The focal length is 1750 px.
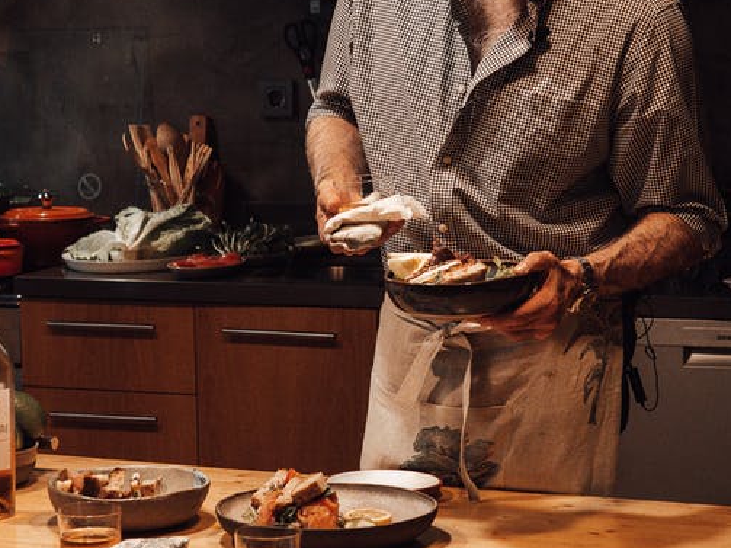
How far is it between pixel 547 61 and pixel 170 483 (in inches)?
30.9

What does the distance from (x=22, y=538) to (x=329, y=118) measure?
0.85m

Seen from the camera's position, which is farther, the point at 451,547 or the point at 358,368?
the point at 358,368

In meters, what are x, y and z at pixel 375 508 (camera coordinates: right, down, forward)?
(0.01, 0.29, 2.17)

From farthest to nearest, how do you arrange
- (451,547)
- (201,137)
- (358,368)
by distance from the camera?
1. (201,137)
2. (358,368)
3. (451,547)

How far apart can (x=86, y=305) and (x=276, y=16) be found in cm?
101

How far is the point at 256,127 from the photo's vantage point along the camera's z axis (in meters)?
4.73

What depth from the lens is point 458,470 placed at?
2538 millimetres

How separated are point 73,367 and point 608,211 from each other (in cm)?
197

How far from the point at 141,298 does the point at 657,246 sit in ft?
6.39

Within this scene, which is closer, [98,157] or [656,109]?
[656,109]

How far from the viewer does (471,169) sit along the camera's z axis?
8.23ft

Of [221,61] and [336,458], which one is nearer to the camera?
[336,458]

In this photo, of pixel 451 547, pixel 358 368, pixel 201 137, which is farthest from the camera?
pixel 201 137

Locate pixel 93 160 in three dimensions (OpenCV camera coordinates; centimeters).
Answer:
(-76, -32, 492)

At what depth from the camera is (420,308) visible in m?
2.19

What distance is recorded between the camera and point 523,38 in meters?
2.44

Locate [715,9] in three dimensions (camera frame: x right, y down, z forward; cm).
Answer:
(86, -65, 428)

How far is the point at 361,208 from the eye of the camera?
2.29 m

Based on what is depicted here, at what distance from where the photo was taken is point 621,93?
2.47m

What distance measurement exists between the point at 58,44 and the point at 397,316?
2.54 metres

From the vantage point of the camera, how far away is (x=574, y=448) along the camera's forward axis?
257cm

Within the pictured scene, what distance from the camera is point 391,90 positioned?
2.59 m
